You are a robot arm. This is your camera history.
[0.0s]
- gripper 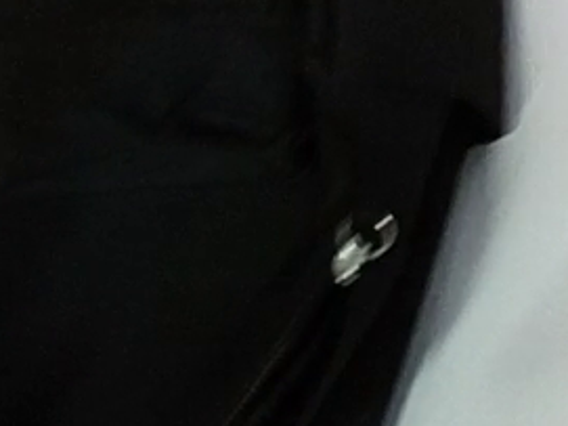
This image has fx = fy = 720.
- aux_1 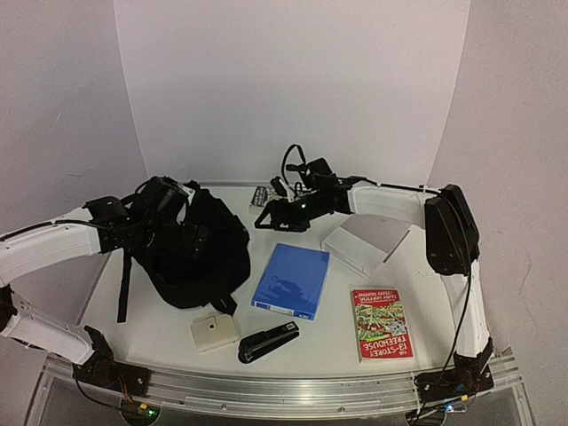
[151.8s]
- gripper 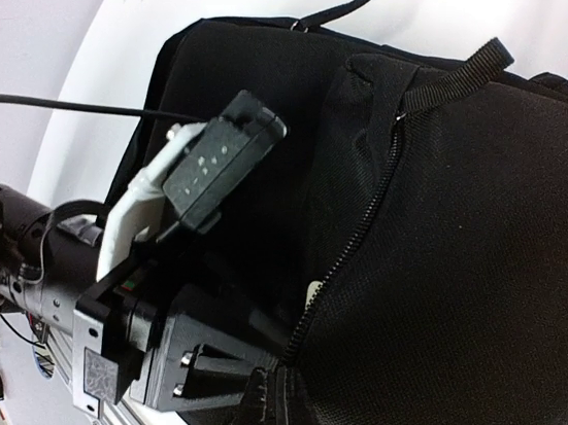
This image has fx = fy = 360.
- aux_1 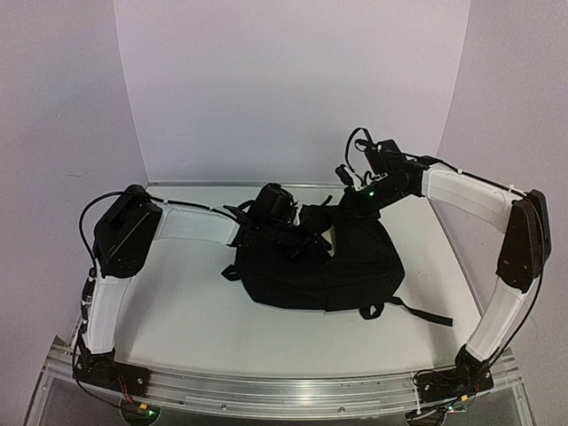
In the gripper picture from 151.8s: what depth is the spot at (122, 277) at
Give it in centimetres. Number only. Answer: 12.6
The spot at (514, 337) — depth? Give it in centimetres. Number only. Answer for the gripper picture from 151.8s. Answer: 9.2
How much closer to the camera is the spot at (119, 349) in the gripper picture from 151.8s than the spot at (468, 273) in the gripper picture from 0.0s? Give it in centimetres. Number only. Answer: 10.6
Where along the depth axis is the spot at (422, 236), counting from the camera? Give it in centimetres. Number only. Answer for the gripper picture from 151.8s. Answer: 11.4
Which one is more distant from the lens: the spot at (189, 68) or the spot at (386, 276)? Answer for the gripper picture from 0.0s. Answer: spot at (189, 68)
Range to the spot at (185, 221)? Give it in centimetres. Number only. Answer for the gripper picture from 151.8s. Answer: 12.6
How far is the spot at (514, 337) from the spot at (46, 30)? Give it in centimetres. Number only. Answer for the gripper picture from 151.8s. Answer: 74.3
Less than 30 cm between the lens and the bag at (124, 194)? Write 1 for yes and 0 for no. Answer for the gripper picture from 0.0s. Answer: 1
